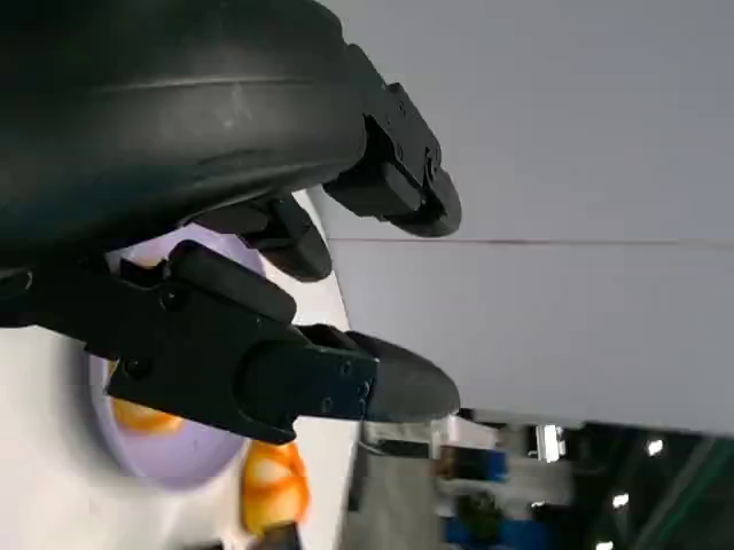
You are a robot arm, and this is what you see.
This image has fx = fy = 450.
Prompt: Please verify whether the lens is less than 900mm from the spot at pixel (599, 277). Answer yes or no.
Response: yes

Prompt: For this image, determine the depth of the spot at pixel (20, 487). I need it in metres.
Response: around 0.204m

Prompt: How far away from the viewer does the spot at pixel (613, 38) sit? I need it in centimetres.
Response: around 32.6cm

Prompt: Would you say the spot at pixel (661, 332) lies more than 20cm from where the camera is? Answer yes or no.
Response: yes

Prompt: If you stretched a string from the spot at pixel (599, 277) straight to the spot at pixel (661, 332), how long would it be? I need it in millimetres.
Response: around 118mm

